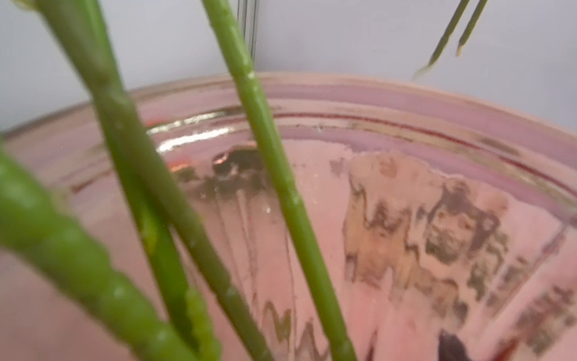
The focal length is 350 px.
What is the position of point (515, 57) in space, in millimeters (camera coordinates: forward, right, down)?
(548, 381, -193)

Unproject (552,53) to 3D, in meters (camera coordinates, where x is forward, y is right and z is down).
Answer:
(0.517, 0.424, -0.191)

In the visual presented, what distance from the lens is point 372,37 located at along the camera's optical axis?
671 mm

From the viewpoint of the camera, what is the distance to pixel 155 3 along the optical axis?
22.12 inches

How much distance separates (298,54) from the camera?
2.542ft

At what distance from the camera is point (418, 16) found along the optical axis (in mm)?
608

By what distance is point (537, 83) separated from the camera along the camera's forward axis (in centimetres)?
54.6

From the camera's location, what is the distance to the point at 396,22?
2.084 feet

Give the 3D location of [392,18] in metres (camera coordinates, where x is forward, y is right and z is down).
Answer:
(0.636, 0.200, -0.290)

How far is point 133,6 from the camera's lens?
53.4 centimetres

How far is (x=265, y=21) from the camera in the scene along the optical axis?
0.788 m

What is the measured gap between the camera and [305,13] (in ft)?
2.385
